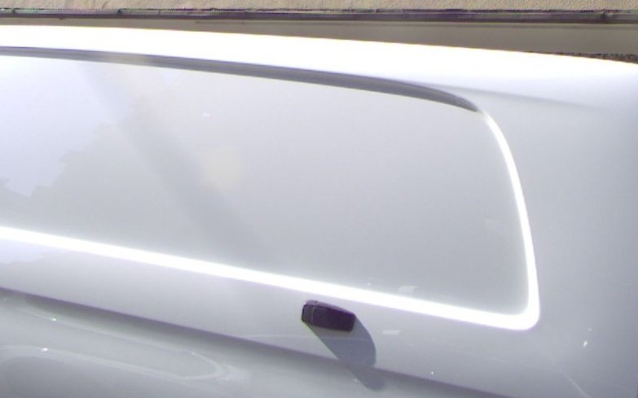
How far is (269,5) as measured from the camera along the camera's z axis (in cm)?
931

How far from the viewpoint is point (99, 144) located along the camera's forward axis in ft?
7.46

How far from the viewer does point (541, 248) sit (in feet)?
4.90

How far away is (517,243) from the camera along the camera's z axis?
1645 mm

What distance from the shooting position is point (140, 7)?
10.4m

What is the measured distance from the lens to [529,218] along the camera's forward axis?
1.56 metres

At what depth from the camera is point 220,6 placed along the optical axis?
9.71m

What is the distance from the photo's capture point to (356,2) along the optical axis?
28.6 ft
